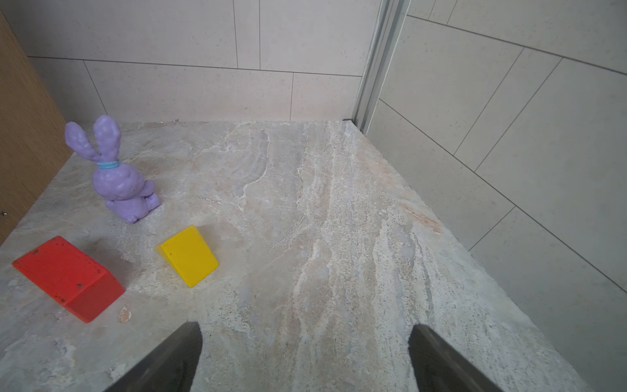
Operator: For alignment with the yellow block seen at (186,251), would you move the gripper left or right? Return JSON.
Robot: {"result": "left"}
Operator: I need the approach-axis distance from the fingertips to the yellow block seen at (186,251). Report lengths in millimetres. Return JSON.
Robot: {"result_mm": 88}
